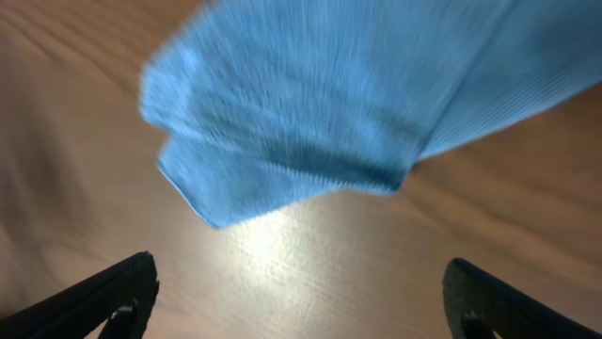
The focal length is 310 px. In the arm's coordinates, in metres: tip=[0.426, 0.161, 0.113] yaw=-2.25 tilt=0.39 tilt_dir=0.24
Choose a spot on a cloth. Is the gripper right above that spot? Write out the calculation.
Cloth: pixel (308, 93)
Where the gripper would land: (352, 189)
Error right in the image ≈ -0.034 m
Error up in the image ≈ 0.061 m
Image right, in the arm's axes = (cos(yaw), sin(yaw)) = (cos(-2.25), sin(-2.25)) = (-0.628, -0.778)
Image up, in the arm's axes = (-sin(yaw), cos(yaw)) = (0.778, -0.628)
Move = error right × image right + error up × image up = -0.034 × (-0.628, -0.778) + 0.061 × (0.778, -0.628) = (0.069, -0.012) m
New position = tip + move = (0.426, 0.161) + (0.069, -0.012) = (0.495, 0.149) m
Length of the move = √(0.069² + (-0.012)²) = 0.070 m
Lined up (within 0.02 m)? 0.070 ≥ 0.02, so no
